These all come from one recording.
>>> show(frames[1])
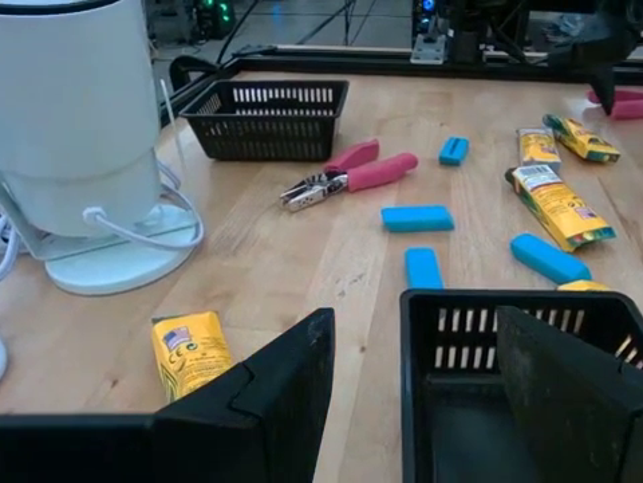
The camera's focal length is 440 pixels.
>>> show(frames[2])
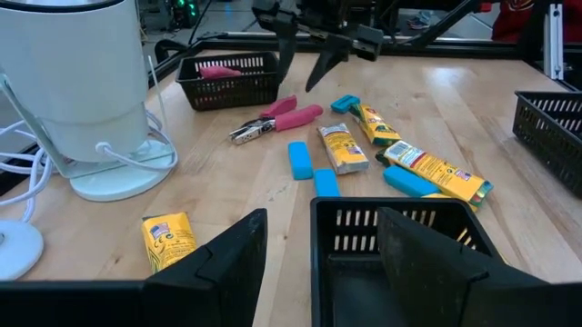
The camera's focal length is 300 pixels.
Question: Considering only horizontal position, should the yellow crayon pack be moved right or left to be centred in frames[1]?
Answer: right

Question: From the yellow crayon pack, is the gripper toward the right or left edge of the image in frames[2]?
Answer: left

